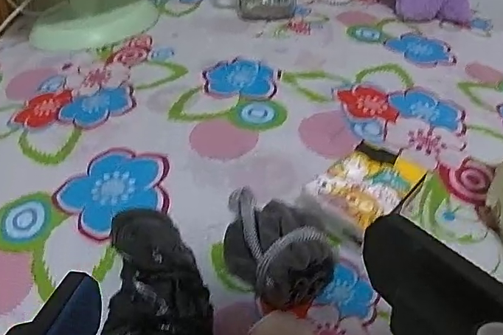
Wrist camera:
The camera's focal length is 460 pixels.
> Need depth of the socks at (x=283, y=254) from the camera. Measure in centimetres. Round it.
22 centimetres
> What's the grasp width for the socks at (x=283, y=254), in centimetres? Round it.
6 centimetres
